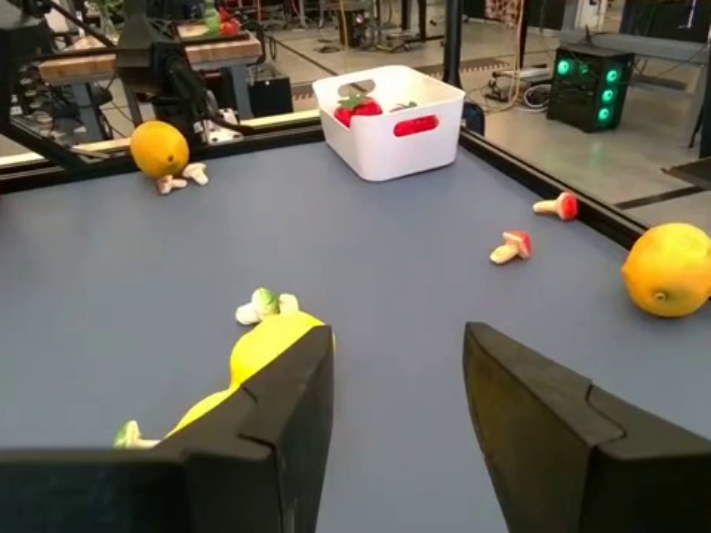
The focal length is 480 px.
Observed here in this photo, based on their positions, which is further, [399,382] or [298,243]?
[298,243]

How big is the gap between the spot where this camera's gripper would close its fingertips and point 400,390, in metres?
0.193

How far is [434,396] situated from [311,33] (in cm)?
581.0

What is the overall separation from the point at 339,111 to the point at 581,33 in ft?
12.061

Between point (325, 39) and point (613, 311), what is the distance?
5704 mm

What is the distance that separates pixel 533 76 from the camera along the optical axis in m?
4.037

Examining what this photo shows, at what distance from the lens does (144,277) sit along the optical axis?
0.419 meters

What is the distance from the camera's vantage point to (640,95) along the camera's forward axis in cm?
392.4

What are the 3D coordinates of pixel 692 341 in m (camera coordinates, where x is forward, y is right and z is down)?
(0.312, 0.217, 0.048)

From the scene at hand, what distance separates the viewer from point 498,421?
8.7cm

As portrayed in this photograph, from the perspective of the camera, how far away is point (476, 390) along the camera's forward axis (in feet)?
0.319

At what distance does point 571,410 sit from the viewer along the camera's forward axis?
0.217 feet

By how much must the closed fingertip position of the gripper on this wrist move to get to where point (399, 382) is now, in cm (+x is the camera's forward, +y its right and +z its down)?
(18.8, 1.8, 5.3)

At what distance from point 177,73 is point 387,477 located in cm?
56.3

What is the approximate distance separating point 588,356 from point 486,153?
35.6 cm

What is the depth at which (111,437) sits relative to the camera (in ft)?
0.898

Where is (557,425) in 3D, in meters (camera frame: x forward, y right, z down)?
(0.067, 0.028, 0.022)

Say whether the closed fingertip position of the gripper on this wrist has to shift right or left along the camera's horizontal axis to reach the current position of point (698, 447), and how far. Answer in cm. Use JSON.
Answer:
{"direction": "right", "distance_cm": 3.2}

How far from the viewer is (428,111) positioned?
0.538m

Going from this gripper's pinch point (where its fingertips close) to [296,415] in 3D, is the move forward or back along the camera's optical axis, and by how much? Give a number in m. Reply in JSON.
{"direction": "back", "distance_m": 0.044}

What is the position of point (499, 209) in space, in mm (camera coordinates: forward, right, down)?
(487, 145, -57)

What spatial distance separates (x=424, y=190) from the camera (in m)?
0.537

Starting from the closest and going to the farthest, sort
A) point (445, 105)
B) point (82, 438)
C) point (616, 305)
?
point (82, 438) < point (616, 305) < point (445, 105)

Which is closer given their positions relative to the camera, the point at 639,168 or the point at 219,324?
the point at 219,324

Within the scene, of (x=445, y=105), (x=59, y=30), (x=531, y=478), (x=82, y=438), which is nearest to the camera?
(x=531, y=478)

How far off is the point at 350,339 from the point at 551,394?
267mm

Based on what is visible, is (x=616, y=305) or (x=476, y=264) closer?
(x=616, y=305)
